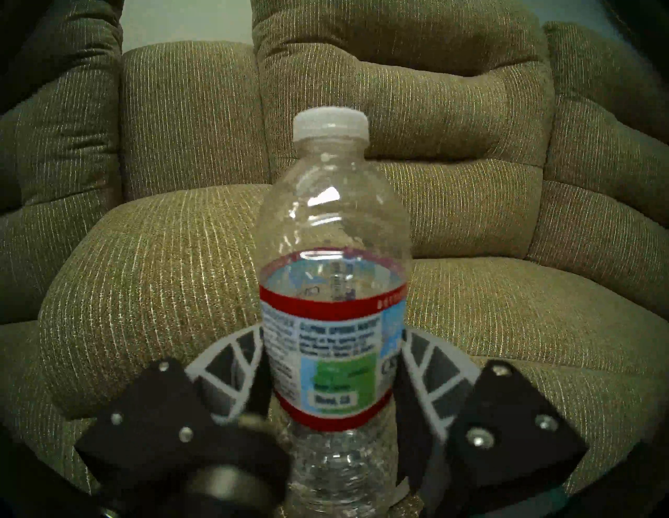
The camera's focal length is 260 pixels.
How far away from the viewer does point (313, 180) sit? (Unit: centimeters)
Roughly 7.6 cm from the viewpoint.
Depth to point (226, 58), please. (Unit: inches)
That's 19.2 in.
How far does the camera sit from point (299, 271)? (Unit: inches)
Around 2.7 in.
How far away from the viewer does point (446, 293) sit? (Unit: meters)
About 0.394 m from the camera.
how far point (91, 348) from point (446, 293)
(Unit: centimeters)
Around 42.9 cm.
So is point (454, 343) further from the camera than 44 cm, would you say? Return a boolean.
False
